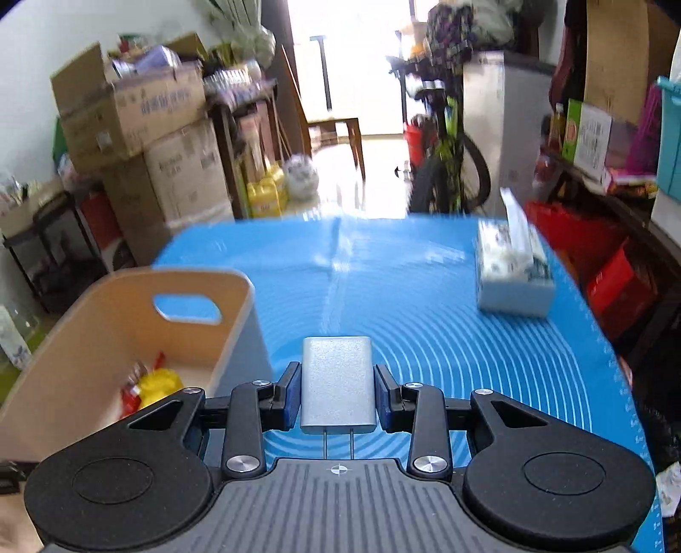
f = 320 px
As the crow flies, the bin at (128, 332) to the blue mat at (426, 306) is 13.4 in.
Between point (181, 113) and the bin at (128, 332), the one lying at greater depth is point (181, 113).
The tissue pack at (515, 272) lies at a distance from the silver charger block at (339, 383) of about 10.8 in.
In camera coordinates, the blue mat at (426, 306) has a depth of 14.1 in.
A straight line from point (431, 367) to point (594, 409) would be 7.1 in long.
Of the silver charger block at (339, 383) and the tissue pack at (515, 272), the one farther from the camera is the tissue pack.
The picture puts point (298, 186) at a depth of 65.9 in.
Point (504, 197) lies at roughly 13.5 in from the camera.
